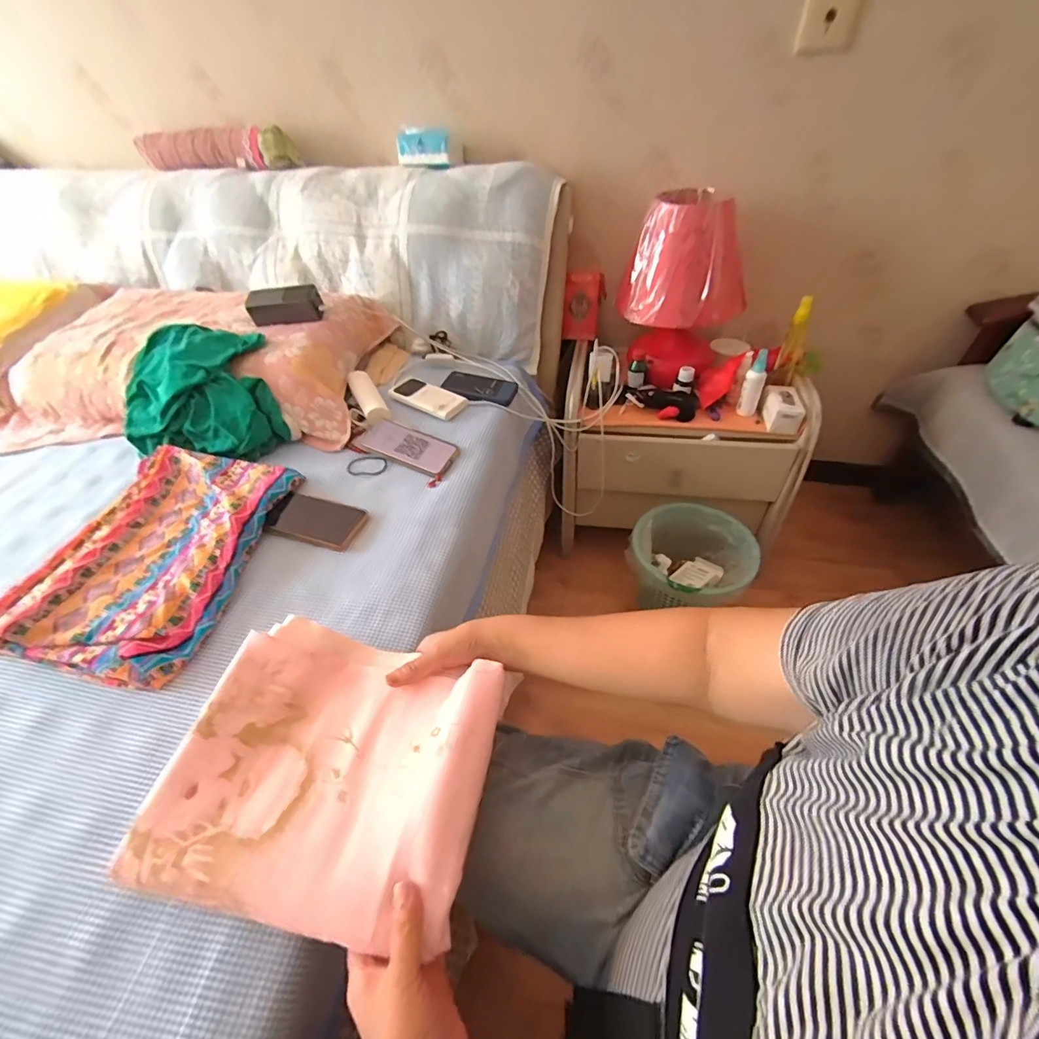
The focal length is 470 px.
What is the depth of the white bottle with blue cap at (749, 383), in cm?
96.2
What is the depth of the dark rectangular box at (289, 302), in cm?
88.6
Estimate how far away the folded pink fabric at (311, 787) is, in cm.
42.0
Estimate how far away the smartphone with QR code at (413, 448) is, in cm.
80.4
